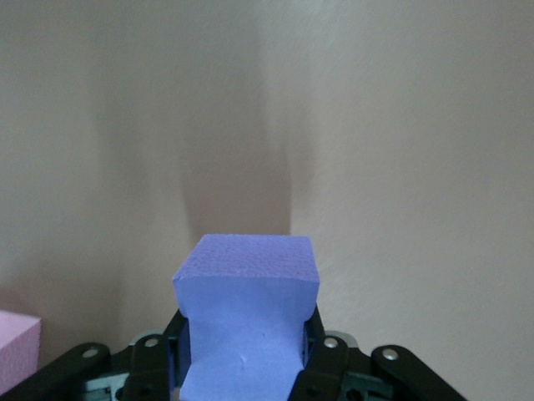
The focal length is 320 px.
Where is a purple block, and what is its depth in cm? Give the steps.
Pixel: (245, 288)
Edges: (187, 317), (309, 317)
Size in pixels = 309 − 187 = 122 px
Physical size ≈ 5.1 cm
Depth = focal length × physical size ÷ size in pixels = 320 × 5.1 ÷ 122 = 13.4 cm
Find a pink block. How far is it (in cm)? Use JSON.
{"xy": [19, 329], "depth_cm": 22.9}
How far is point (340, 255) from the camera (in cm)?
23.1
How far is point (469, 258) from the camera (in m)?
0.230
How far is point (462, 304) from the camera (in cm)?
23.7
